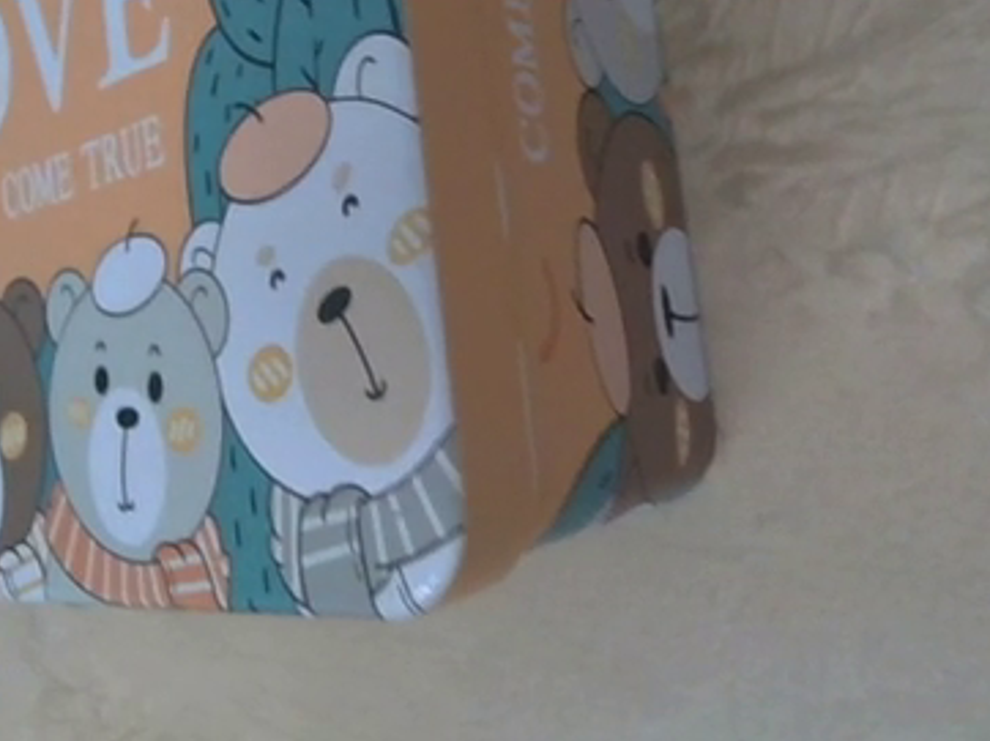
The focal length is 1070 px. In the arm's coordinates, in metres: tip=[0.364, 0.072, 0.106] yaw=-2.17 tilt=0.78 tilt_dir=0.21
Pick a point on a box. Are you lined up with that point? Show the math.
Box: at (184, 129)
Going straight down, the gripper lands at: (860, 511)
Gap right in the image ≈ -0.070 m
Gap up in the image ≈ 0.058 m
Image right, in the arm's axes = (cos(yaw), sin(yaw)) = (cos(-2.17), sin(-2.17)) = (-0.564, -0.826)
Image up, in the arm's axes = (-sin(yaw), cos(yaw)) = (0.826, -0.564)
Move = gap right × image right + gap up × image up = -0.070 × (-0.564, -0.826) + 0.058 × (0.826, -0.564) = (0.087, 0.025) m
Goal = tip + move = (0.364, 0.072) + (0.087, 0.025) = (0.451, 0.097) m
Distance to move = √(0.087² + 0.025²) = 0.091 m
Lined up (within 0.02 m)? 0.091 ≥ 0.02, so no
